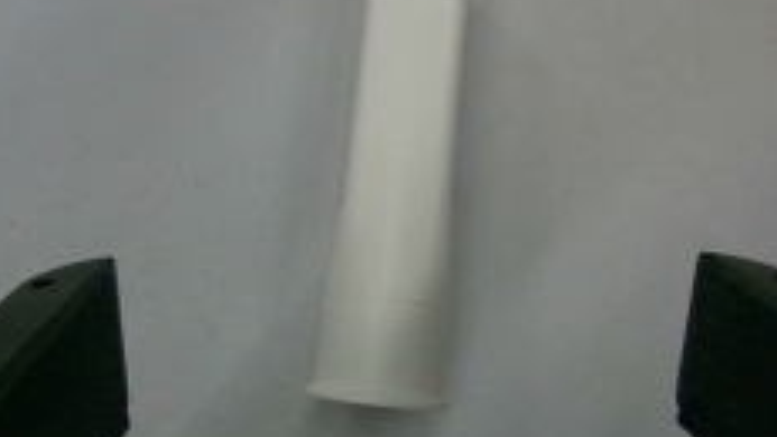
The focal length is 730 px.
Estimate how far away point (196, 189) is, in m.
0.166
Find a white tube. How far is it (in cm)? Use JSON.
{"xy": [395, 176], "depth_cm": 14.3}
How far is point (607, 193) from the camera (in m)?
0.161
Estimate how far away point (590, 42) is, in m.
0.165
